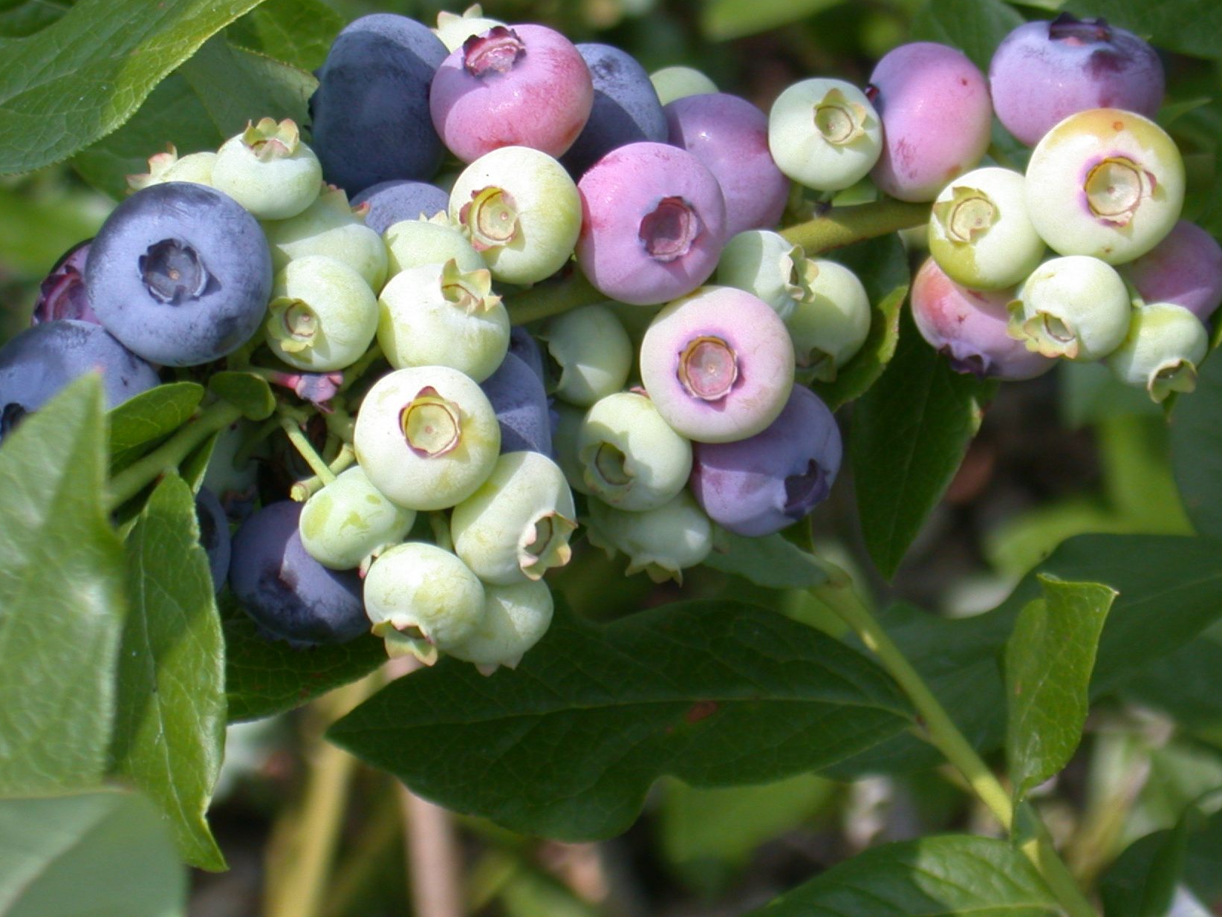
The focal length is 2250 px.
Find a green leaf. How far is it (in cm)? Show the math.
Position in the image: (628, 716)
Edge pixels: (341, 745), (891, 679)
Size in the image = √((891 − 341)² + (745 − 679)²) = 554 px
True size ≈ 5.3 cm
Depth = focal length × true size ÷ size in the image = 2250 × 5.3 ÷ 554 = 21.5 cm
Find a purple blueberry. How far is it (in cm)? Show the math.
Position in the image: (180, 273)
Edge pixels: (91, 246), (267, 301)
Size in the image = √((267 − 91)² + (301 − 246)²) = 184 px
True size ≈ 1.4 cm
Depth = focal length × true size ÷ size in the image = 2250 × 1.4 ÷ 184 = 17.1 cm
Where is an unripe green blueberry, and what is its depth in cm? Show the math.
Position in the image: (1105, 186)
Edge pixels: (1027, 206), (1181, 165)
Size in the image = √((1181 − 1027)² + (206 − 165)²) = 159 px
True size ≈ 1.3 cm
Depth = focal length × true size ÷ size in the image = 2250 × 1.3 ÷ 159 = 18.4 cm
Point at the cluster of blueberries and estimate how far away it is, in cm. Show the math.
Position in the image: (1060, 215)
Edge pixels: (1000, 44), (1155, 400)
Size in the image = √((1155 − 1000)² + (400 − 44)²) = 388 px
True size ≈ 3.3 cm
Depth = focal length × true size ÷ size in the image = 2250 × 3.3 ÷ 388 = 19.1 cm
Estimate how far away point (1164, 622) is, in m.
0.23
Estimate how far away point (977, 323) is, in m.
0.20
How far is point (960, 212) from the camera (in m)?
0.20
